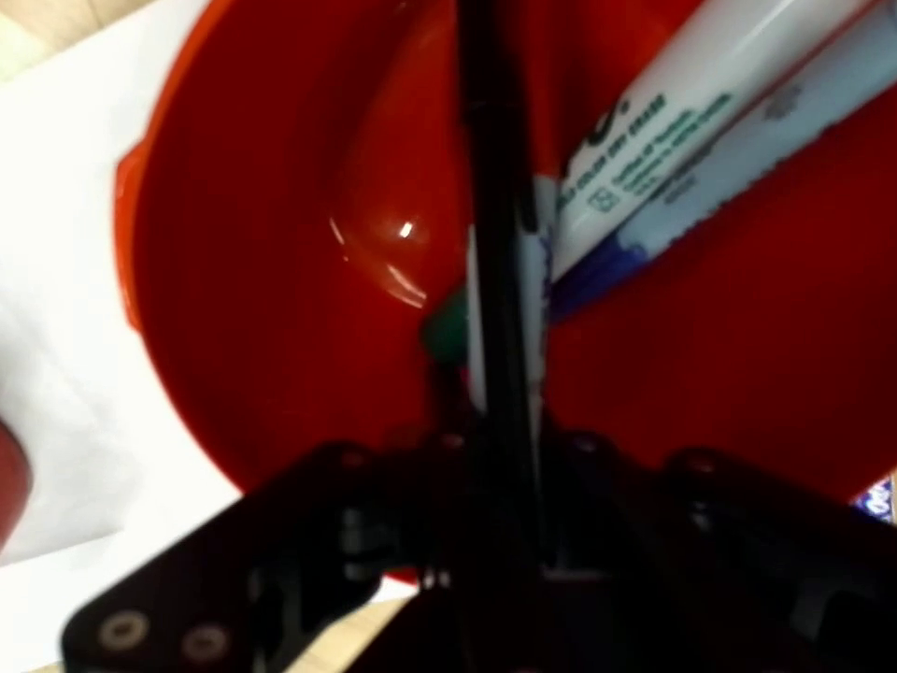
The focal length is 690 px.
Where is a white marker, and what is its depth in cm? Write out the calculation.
Position in the image: (682, 99)
Edge pixels: (648, 67), (711, 139)
Size in the image = √((711 - 648)² + (139 - 67)²) = 96 px
Physical size ≈ 1.6 cm
Depth = focal length · physical size / size in the image = 690 · 1.6 / 96 = 11.5 cm
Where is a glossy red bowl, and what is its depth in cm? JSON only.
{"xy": [770, 351], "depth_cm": 13.9}
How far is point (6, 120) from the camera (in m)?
0.179
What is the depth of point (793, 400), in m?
0.133
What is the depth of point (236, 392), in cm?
14.3
